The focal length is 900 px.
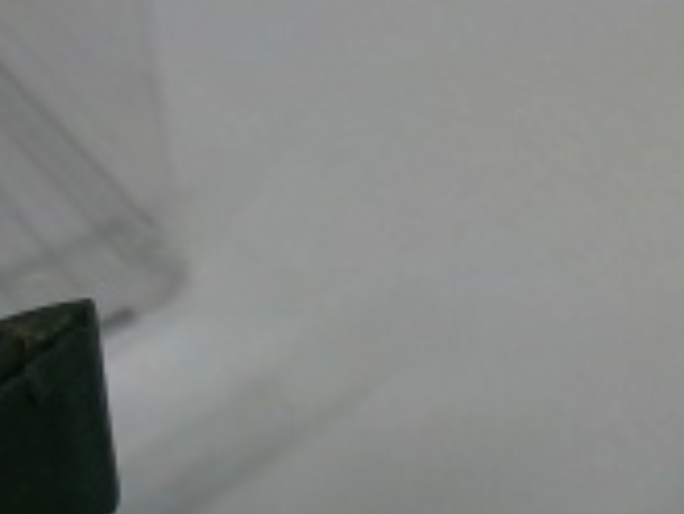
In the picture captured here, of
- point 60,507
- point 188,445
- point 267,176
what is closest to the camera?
point 60,507

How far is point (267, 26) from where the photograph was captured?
243 millimetres

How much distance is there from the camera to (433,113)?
0.727 feet

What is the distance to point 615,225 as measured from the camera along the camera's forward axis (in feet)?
0.646

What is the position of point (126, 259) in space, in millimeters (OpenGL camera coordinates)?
(-39, -1, -175)

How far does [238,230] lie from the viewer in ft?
0.632

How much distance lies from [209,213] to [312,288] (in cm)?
3.0

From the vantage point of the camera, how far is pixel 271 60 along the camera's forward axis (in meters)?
0.234

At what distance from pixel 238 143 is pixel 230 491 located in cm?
8.9

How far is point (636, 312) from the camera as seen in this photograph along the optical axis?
179 mm

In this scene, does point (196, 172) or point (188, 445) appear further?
point (196, 172)

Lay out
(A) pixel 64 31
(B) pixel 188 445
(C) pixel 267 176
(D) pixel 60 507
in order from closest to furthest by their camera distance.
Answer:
(D) pixel 60 507 < (A) pixel 64 31 < (B) pixel 188 445 < (C) pixel 267 176

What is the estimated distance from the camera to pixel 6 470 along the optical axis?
7.5 centimetres

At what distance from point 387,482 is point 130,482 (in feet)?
0.138

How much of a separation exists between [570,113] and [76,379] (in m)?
0.167

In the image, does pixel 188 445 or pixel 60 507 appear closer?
pixel 60 507

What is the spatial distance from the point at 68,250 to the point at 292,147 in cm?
5.8

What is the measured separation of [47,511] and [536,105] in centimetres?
17.4

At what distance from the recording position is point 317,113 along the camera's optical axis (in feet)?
0.721

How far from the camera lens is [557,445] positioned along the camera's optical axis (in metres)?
0.157

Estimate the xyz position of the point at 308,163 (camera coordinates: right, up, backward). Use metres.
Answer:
(-0.007, 0.021, -0.207)

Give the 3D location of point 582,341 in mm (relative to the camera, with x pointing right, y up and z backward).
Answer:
(48, -17, -174)

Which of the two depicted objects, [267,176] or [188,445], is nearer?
[188,445]
